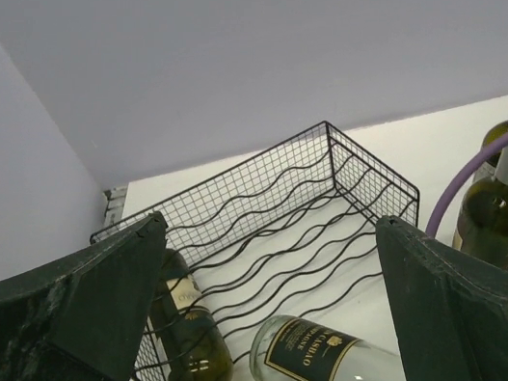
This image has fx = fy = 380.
### Along the viewing direction, how far away is the wine bottle seen at column 499, row 211, in cm? Round it. Just the number.
35

### From the tips of the fingers, how far forward along the approach axis is the label seen at column 307, row 351, in cm? Round it. Just the number.
2

### How far left or right should I steer the arm to line up with the wine bottle seen at column 499, row 211, in cm? Round it. Just the number. Use signs: + is right.
20

